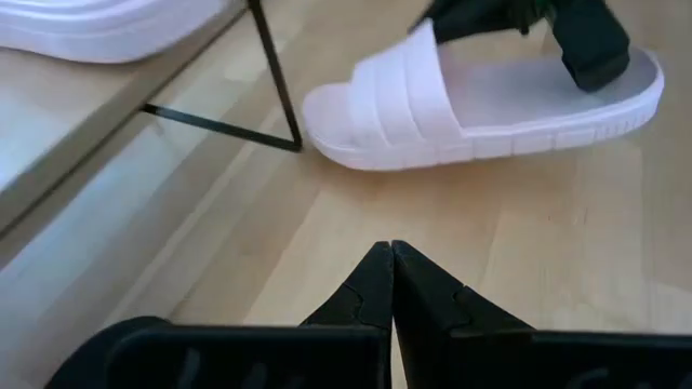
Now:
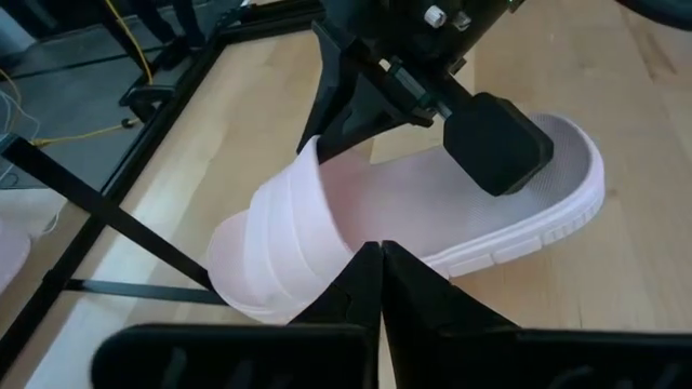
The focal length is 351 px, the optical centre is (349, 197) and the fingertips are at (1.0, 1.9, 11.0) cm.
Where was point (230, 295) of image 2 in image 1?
[319, 131]
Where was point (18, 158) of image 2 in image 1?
out of view
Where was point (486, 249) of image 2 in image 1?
[553, 128]
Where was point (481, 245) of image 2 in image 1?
[550, 125]
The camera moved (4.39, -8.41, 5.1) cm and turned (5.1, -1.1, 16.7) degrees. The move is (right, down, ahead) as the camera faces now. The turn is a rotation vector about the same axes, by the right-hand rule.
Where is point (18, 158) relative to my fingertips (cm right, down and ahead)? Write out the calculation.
Match in image 1: out of view, so can't triangulate
Estimated depth ≈ 14.1 cm
Right of the camera = (x - centre x) * depth / focal length = (18 - 349) * 14.1 / 351 = -13.3 cm
Down from the camera = (y - centre y) * depth / focal length = (158 - 197) * 14.1 / 351 = -1.6 cm
From the fingertips = (right, down, depth) - fingertips = (-13.3, -1.6, 14.1) - (1.0, 1.9, 11.0) = (-14.3, -3.5, 3.1) cm
Would the fingertips close on that exact spot? no
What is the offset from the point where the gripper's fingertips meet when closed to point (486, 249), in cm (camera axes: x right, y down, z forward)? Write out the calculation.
Match in image 1: (553, 128)
Lens distortion: small
Without the rotation = (553, 128) rotated by (-5.1, 1.1, -16.7) degrees = (534, 103)
Parallax in y = 103 - 249 = -146 px
Pixels from centre = 103 - 197 = -94 px
Depth = (focal length * move down - pixels from centre * move ahead) / parallax = (351 * (-8.41) - (-94) * 5.1) / (-146) = (-2951.91 - (-479.4)) / (-146) = -2472.51 / (-146) = 16.9 cm
Right of the camera = (x - centre x) * depth / focal length = (486 - 349) * 16.9 / 351 = 6.6 cm
Down from the camera = (y - centre y) * depth / focal length = (249 - 197) * 16.9 / 351 = 2.5 cm
From the fingertips = (right, down, depth) - fingertips = (6.6, 2.5, 16.9) - (1.0, 1.9, 11.0) = (5.6, 0.6, 5.9) cm
Would the fingertips close on that exact spot? no
